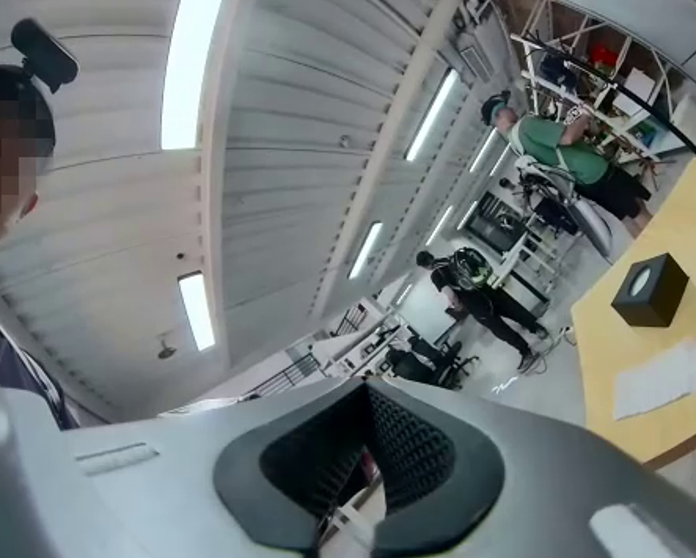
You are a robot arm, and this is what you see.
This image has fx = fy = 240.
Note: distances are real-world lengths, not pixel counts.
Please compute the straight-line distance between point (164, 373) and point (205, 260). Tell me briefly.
Estimated: 2.00 m.
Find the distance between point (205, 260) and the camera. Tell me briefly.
Maybe 2.05 m.
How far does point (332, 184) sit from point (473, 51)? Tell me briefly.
My estimate is 2.44 m.
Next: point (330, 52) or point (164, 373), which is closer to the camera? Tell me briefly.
Going with point (330, 52).
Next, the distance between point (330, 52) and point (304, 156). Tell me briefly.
Around 0.96 m.
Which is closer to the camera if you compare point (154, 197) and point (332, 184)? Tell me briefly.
It's point (154, 197).
